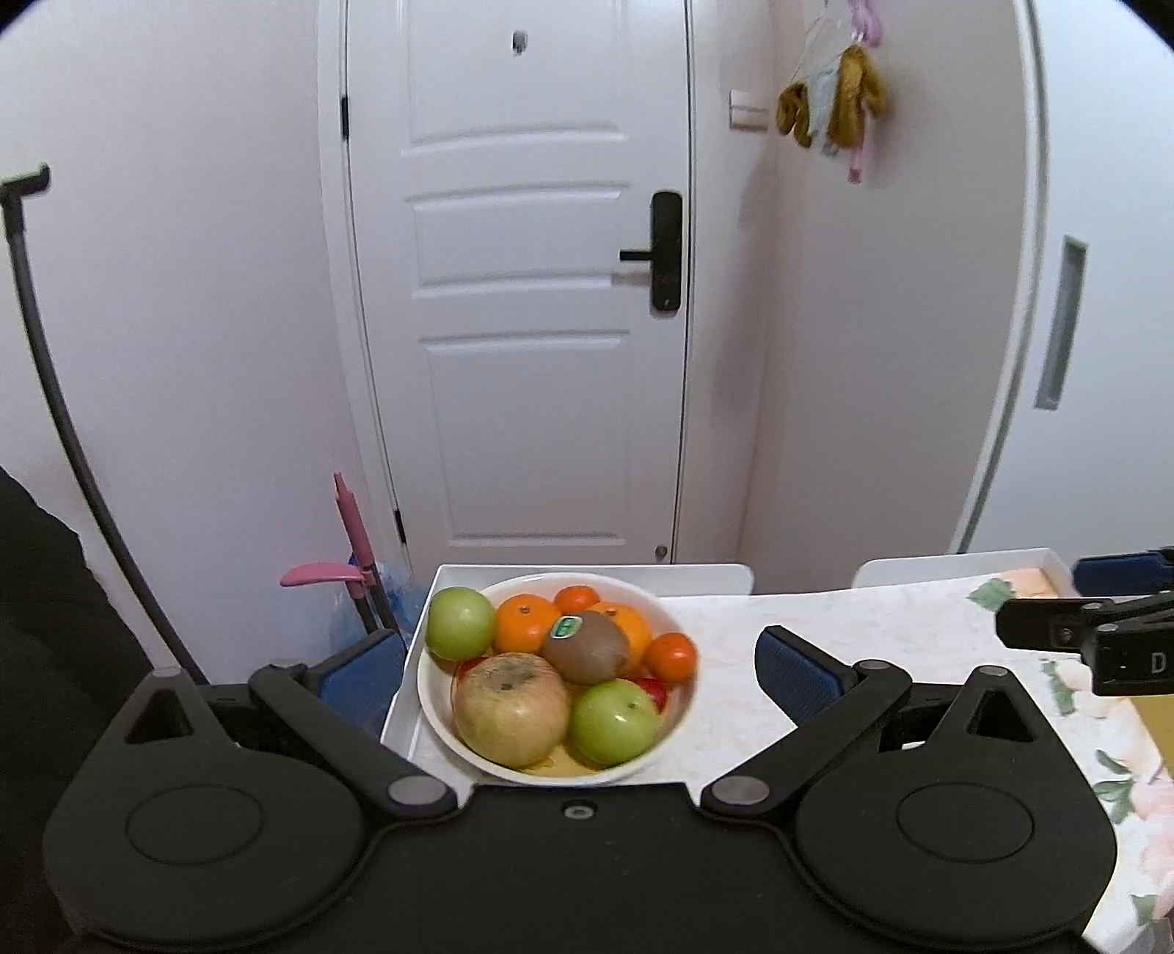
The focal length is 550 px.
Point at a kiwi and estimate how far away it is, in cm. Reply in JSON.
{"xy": [585, 647], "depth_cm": 32.7}
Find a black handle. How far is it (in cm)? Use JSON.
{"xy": [666, 203], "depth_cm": 103.5}
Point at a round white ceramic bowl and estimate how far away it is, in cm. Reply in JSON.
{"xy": [434, 684], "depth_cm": 36.8}
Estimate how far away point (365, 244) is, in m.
1.09
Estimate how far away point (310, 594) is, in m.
1.08
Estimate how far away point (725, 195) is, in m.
1.03
